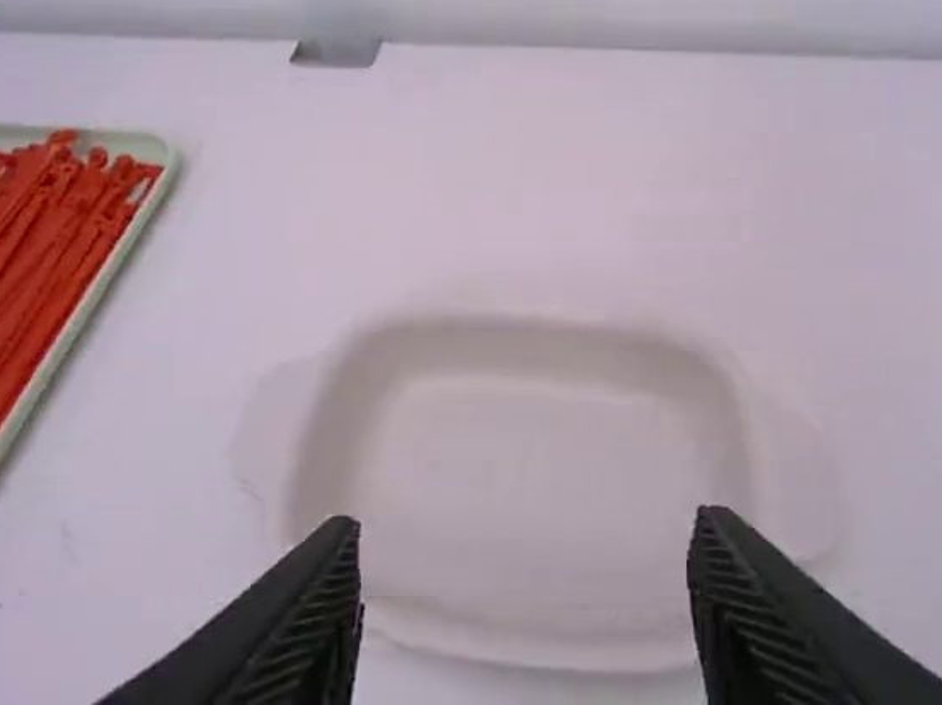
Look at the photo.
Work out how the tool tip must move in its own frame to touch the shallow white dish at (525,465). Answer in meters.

left 0.001 m, down 0.126 m, forward 0.172 m

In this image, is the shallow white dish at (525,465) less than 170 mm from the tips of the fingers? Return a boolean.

false

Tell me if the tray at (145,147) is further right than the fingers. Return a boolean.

false

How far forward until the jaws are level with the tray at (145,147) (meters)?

0.369 m

